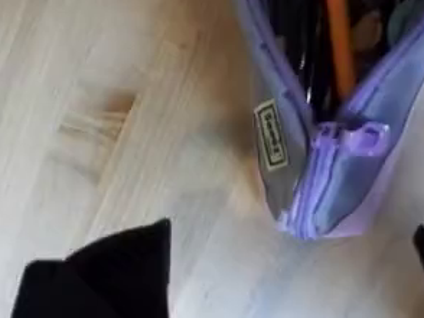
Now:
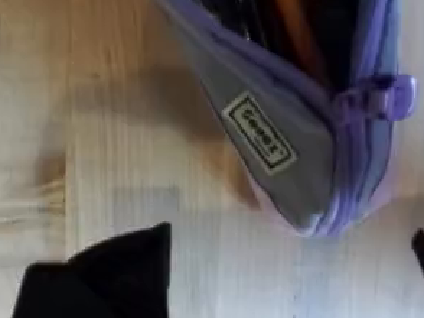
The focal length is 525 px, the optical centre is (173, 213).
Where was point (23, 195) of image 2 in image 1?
[92, 114]
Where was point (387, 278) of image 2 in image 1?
[338, 295]
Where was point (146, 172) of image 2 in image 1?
[189, 134]
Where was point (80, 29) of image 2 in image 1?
[186, 6]
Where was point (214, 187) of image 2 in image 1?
[235, 167]
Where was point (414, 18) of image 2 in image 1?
out of view
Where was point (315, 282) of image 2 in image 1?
[281, 274]
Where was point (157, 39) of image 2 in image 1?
[241, 37]
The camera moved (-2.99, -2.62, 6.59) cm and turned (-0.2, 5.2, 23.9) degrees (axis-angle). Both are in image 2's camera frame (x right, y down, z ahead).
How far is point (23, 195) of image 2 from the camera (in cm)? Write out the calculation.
In image 1: (92, 114)
Lens distortion: small
Without the rotation = (92, 114) rotated by (0.2, -5.2, -23.9) degrees = (9, 162)
Shift in y = 162 - 195 = -33 px
Pixels from centre = 162 - 213 = -51 px
Depth = (focal length * move down - pixels from centre * move ahead) / shift = (525 * (-2.62) - (-51) * 6.59) / (-33) = (-1375.5 - (-336.09)) / (-33) = -1039.41 / (-33) = 31.5 cm
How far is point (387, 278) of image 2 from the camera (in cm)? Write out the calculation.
In image 1: (338, 295)
Lens distortion: small
Without the rotation = (338, 295) rotated by (0.2, -5.2, -23.9) degrees = (306, 229)
Shift in x = 306 - 387 = -81 px
Pixels from centre = 306 - 173 = 133 px
Depth = (focal length * move right - pixels from centre * move ahead) / shift = (525 * (-2.99) - 133 * 6.59) / (-81) = (-1569.75 - 876.47) / (-81) = -2446.22 / (-81) = 30.2 cm
